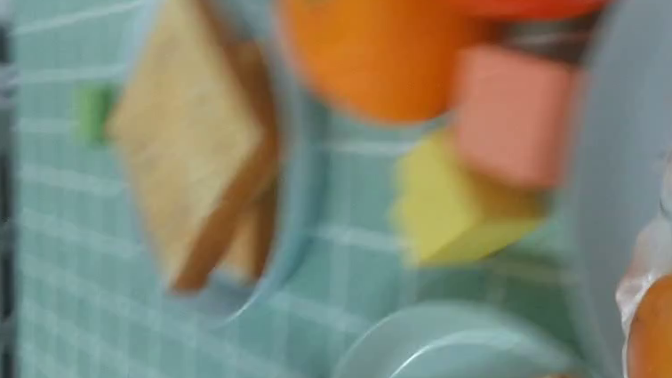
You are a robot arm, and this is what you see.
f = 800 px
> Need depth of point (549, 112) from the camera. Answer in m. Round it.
Somewhere near 0.24 m.
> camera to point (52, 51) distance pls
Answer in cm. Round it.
Roughly 72 cm from the viewpoint.
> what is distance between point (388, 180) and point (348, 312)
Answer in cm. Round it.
I get 7 cm.
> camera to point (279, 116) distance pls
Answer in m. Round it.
Close to 0.38 m.
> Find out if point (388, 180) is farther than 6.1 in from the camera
yes
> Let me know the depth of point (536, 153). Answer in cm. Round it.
Point (536, 153) sits about 24 cm away.
